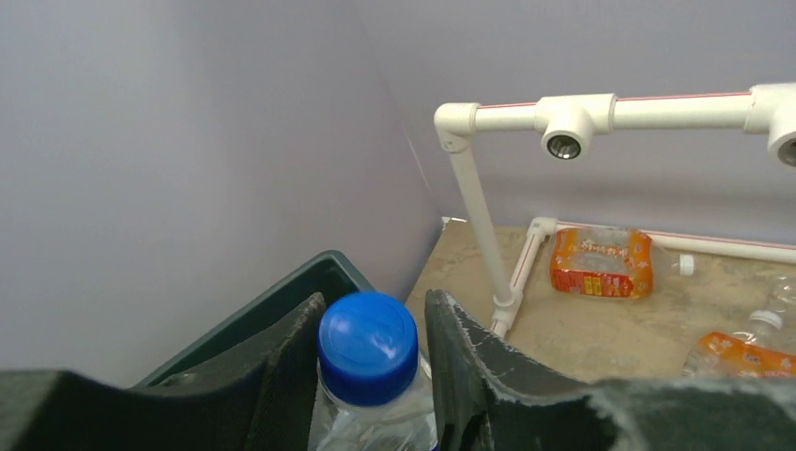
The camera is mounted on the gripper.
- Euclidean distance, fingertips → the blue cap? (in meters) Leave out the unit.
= 0.033
